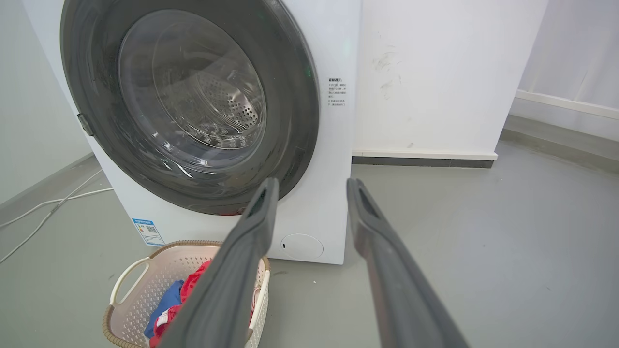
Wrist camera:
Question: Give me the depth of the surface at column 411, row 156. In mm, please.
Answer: It's about 1081 mm away.

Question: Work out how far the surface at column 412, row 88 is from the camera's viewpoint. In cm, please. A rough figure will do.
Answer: The camera is 94 cm from the surface at column 412, row 88.

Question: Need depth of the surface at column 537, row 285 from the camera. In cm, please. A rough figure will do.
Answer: Roughly 60 cm from the viewpoint.

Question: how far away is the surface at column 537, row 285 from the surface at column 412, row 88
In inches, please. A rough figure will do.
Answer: The distance is about 29 in.

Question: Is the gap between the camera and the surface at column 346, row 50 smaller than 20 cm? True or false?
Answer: False.

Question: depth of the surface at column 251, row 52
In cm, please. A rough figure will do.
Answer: Somewhere near 37 cm.

